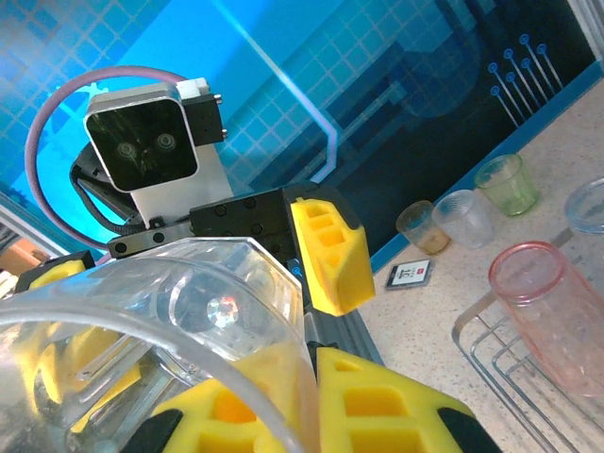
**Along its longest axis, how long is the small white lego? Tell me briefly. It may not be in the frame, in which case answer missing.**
missing

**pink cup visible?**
Yes.

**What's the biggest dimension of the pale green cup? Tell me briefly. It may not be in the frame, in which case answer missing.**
Roughly 9.7 centimeters.

